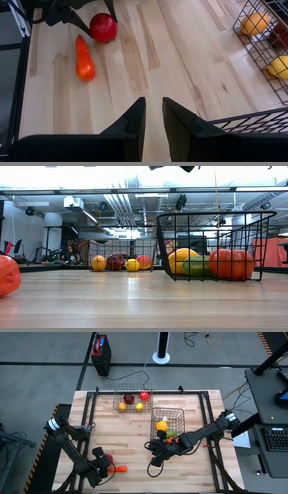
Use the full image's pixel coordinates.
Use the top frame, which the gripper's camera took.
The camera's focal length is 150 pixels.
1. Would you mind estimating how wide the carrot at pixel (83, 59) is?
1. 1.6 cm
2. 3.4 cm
2. 3.4 cm
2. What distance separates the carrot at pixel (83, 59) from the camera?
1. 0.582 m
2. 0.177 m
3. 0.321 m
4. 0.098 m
3. 0.321 m
